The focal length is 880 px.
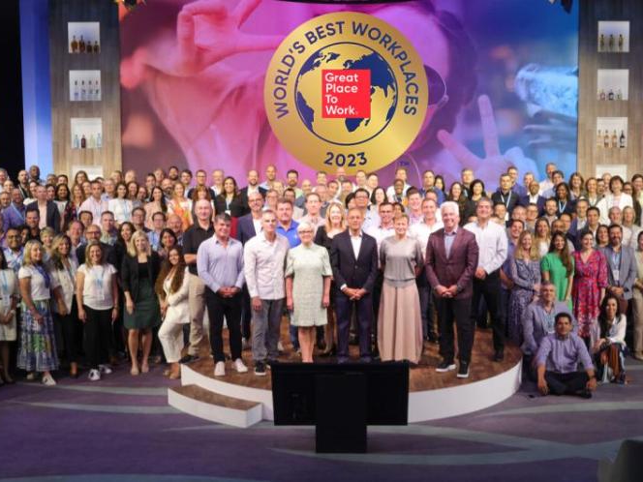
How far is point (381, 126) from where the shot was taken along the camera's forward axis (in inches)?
525

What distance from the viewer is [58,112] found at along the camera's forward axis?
13.2m

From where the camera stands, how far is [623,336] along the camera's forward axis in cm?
823

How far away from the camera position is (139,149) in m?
13.3

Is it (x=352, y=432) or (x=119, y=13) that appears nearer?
(x=352, y=432)

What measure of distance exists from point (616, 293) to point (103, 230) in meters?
5.17

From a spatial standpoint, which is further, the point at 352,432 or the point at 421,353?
the point at 421,353

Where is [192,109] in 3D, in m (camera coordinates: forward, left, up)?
(13.31, 1.93, 1.97)

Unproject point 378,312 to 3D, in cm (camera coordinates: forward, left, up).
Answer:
(815, -53, -66)

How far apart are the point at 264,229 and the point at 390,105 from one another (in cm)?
638

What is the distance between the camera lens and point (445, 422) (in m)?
7.00

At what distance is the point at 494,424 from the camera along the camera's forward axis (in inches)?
271

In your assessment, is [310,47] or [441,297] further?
[310,47]

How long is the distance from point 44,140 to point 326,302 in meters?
7.69

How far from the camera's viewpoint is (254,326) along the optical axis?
762cm

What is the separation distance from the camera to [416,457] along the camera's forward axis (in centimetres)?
615

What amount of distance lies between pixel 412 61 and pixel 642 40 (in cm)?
340

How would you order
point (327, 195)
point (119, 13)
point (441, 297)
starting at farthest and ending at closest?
point (119, 13)
point (327, 195)
point (441, 297)

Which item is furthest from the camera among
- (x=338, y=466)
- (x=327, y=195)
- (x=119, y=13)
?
(x=119, y=13)

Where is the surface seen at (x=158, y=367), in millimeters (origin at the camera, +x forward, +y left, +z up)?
(8882, 1625, -1263)

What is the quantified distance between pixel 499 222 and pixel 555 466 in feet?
10.9

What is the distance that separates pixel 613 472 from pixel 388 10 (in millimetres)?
9932

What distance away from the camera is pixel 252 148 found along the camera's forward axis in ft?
44.1
